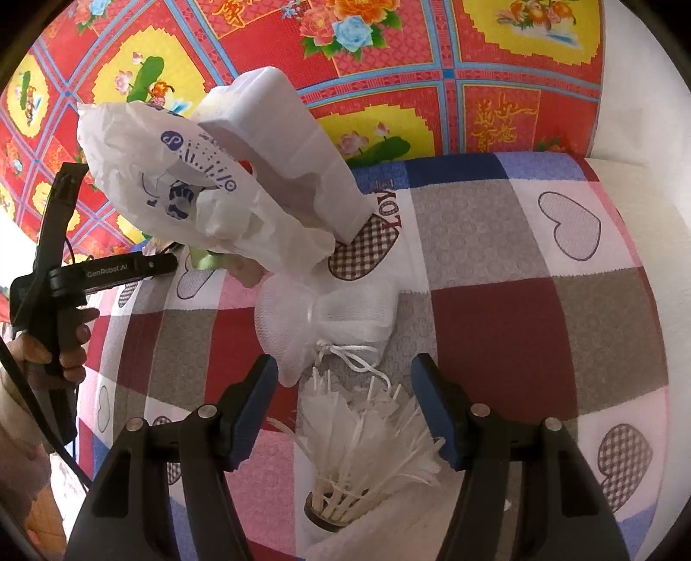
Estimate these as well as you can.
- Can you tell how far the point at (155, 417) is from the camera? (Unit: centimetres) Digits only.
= 15.4
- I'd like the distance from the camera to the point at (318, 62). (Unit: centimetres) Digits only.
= 12.5
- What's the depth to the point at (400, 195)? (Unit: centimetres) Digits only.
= 17.1
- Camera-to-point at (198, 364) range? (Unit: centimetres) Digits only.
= 16.3
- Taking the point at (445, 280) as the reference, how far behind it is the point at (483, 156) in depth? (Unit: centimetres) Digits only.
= 3.0
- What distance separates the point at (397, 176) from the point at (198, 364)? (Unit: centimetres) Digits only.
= 19.9
